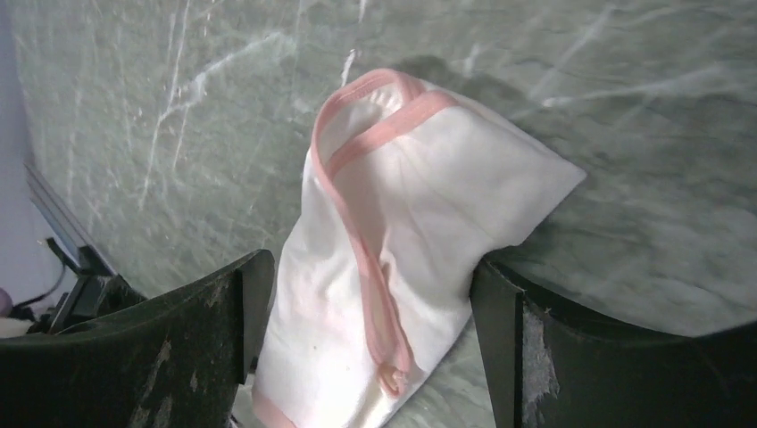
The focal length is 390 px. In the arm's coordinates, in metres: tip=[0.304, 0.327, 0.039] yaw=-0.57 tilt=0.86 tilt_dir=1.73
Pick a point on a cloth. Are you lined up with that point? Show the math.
Cloth: at (432, 183)
Going straight down, the gripper lands at: (392, 250)
Error right in the image ≈ 0.016 m
Error up in the image ≈ 0.029 m
Image right, in the arm's axes = (cos(yaw), sin(yaw)) = (cos(-0.57), sin(-0.57)) = (0.842, -0.540)
Image up, in the arm's axes = (-sin(yaw), cos(yaw)) = (0.540, 0.842)
Move = error right × image right + error up × image up = 0.016 × (0.842, -0.540) + 0.029 × (0.540, 0.842) = (0.029, 0.016) m
Goal = tip + move = (0.304, 0.327) + (0.029, 0.016) = (0.333, 0.343) m
Length of the move = √(0.029² + 0.016²) = 0.033 m
Lined up (within 0.02 m)? 0.033 ≥ 0.02, so no
